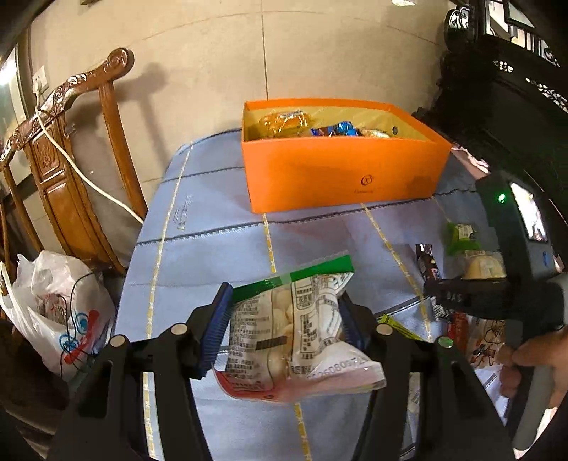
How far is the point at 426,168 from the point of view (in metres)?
0.288

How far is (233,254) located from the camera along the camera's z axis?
27.9cm

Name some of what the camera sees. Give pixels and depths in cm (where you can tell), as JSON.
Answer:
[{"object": "wooden chair", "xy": [68, 172]}, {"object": "orange box", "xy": [341, 174], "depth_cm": 28.4}, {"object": "plastic bag", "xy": [60, 309]}]

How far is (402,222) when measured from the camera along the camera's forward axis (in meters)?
0.310

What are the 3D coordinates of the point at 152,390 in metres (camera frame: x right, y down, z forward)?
(-0.141, 0.171, 0.159)

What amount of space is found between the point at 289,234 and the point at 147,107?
46.8cm

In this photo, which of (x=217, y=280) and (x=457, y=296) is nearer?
(x=457, y=296)

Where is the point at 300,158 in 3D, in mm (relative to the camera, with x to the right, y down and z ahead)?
(22, -93, 258)

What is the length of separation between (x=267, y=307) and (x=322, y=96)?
523 millimetres

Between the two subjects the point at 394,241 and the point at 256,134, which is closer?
the point at 394,241

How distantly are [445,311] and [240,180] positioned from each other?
0.375 meters

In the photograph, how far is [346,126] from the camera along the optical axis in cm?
35.8

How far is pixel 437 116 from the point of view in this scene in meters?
0.411

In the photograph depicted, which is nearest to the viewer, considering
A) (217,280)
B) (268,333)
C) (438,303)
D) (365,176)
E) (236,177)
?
(268,333)

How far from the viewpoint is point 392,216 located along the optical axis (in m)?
0.317

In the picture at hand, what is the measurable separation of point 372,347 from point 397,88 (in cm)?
63.7

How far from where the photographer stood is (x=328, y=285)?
10.6 centimetres

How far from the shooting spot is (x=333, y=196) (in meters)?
0.315
